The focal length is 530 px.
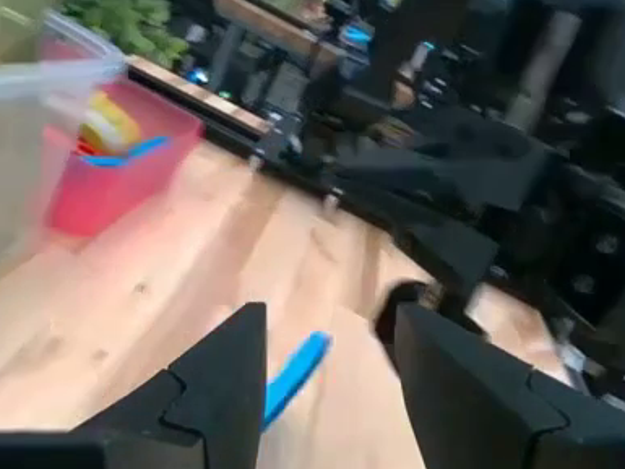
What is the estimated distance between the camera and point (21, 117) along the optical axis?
25.8 cm

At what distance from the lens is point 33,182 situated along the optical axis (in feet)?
1.006

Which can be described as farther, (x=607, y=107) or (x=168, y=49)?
(x=168, y=49)

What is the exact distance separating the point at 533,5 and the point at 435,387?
7.91 inches

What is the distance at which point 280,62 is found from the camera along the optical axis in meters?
2.853

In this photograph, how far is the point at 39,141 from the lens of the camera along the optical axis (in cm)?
28.6

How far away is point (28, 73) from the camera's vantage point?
0.768 feet

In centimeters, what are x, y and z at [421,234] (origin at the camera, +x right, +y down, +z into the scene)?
(4.9, 0.0, 24.1)

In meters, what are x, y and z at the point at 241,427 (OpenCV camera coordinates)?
(-0.011, 0.028, 0.076)

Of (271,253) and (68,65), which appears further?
(271,253)

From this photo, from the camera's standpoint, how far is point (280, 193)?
625 millimetres

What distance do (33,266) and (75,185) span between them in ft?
0.209

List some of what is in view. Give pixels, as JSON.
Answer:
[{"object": "bright-blue sponge", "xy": [296, 378]}]

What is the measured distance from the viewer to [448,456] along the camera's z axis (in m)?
0.082

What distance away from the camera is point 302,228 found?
0.579m

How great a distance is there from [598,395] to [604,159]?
60.2 cm

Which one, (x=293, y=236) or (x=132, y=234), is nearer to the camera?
(x=132, y=234)

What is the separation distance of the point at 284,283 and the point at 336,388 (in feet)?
0.388
